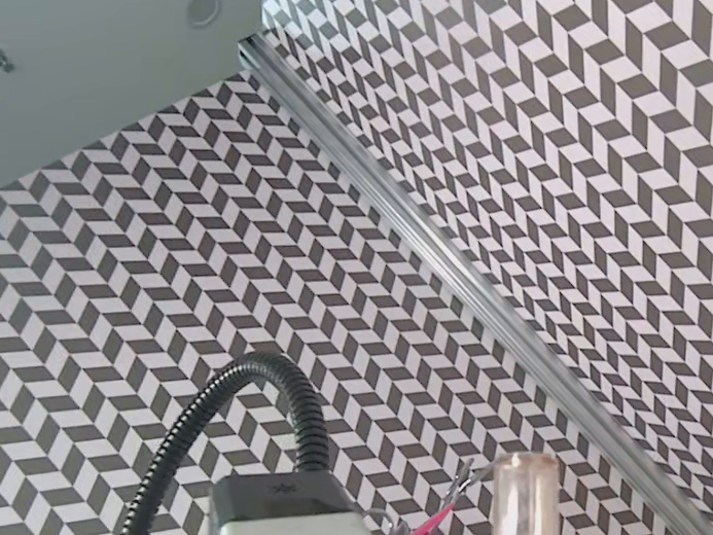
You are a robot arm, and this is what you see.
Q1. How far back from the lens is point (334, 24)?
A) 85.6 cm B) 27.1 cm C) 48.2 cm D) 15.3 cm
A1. A

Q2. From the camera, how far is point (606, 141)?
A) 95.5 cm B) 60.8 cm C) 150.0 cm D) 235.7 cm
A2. B

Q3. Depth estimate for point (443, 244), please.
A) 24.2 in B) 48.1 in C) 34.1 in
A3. C

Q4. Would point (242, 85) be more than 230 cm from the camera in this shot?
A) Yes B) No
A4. B

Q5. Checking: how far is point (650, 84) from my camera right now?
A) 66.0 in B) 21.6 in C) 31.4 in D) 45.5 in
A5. B

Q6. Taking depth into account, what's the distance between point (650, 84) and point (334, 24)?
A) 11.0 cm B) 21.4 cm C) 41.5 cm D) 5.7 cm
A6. C

